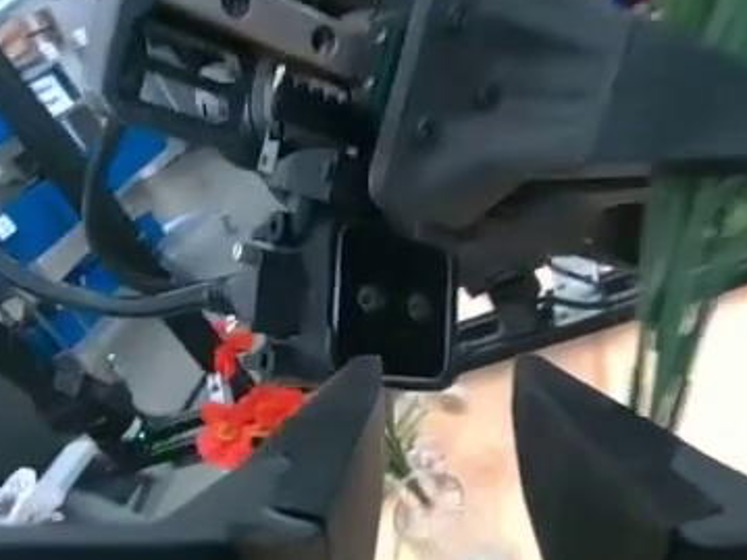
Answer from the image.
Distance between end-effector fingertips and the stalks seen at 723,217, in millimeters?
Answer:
Approximately 57 millimetres.
